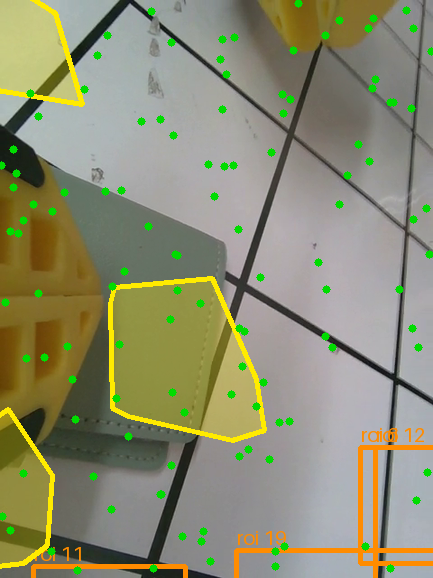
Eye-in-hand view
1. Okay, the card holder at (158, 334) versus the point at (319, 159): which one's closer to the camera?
the card holder at (158, 334)
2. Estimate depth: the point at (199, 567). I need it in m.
around 0.110 m
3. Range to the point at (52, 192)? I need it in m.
around 0.067 m
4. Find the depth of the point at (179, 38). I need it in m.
around 0.172 m
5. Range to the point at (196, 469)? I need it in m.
around 0.118 m
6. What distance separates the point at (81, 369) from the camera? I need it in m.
around 0.099 m
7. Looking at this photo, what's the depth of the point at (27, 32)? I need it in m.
around 0.132 m
